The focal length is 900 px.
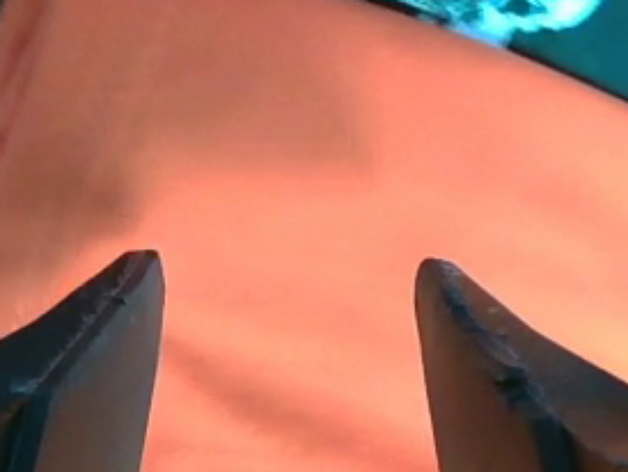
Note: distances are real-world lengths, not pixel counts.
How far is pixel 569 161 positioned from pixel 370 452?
88 mm

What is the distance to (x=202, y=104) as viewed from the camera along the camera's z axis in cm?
15.5

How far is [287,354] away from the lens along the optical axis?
199 millimetres

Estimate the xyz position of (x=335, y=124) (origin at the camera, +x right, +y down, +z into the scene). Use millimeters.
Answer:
(4, -21, 169)

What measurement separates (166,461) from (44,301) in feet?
0.182

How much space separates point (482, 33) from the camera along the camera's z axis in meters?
0.170

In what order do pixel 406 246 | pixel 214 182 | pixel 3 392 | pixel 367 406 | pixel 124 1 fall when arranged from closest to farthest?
pixel 3 392 < pixel 124 1 < pixel 214 182 < pixel 406 246 < pixel 367 406

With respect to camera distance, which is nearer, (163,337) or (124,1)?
(124,1)

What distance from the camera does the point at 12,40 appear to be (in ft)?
0.445

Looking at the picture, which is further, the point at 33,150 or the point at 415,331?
the point at 415,331

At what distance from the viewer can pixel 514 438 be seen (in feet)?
0.283

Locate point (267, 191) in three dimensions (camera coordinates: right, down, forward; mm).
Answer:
(-9, -9, 171)

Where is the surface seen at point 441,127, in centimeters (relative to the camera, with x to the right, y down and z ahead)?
(2.5, -2.2, 17.9)

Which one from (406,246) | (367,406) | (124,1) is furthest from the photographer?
(367,406)

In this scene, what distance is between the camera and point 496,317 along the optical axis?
0.113 meters

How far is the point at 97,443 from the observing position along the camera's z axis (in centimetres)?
10.1

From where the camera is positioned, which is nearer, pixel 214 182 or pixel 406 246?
pixel 214 182

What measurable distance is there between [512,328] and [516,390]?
0.020 meters

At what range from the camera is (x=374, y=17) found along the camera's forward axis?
0.159 metres

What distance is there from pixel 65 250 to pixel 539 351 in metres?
0.093

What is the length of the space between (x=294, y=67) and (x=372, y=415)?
0.099m

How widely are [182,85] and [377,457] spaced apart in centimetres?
12.1

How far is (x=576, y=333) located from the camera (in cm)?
23.6
